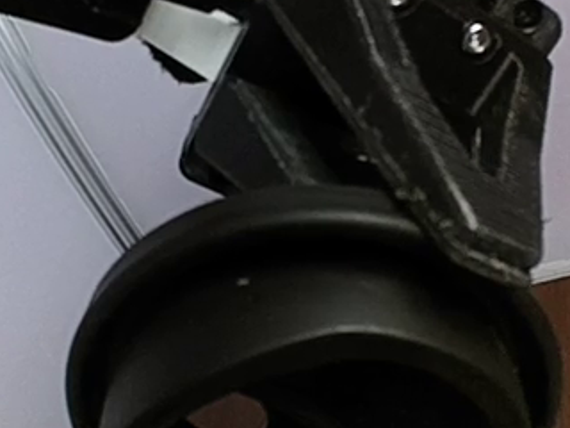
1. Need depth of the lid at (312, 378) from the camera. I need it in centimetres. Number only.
7.5
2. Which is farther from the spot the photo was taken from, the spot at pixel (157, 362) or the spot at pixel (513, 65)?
spot at pixel (513, 65)
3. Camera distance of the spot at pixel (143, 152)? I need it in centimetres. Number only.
76.0
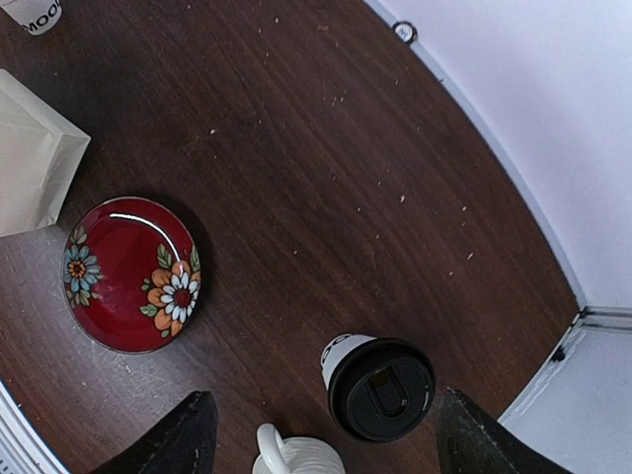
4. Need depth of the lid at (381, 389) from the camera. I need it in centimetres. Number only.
22.6
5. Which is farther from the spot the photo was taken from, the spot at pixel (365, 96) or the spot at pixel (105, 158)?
spot at pixel (365, 96)
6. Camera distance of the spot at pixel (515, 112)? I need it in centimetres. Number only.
37.3
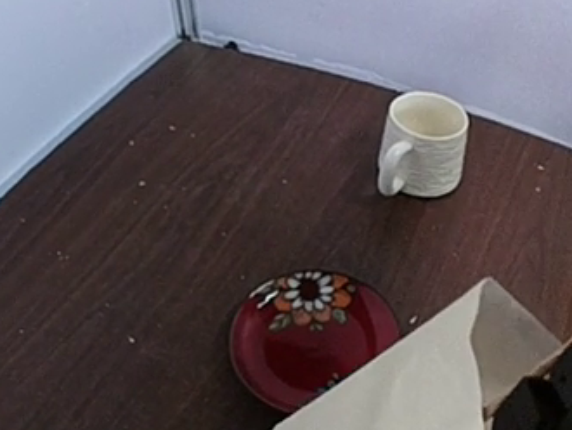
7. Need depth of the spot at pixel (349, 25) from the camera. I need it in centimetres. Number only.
87.5
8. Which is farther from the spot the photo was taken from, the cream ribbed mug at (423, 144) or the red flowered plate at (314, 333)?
cream ribbed mug
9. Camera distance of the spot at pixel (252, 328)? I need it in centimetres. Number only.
53.4
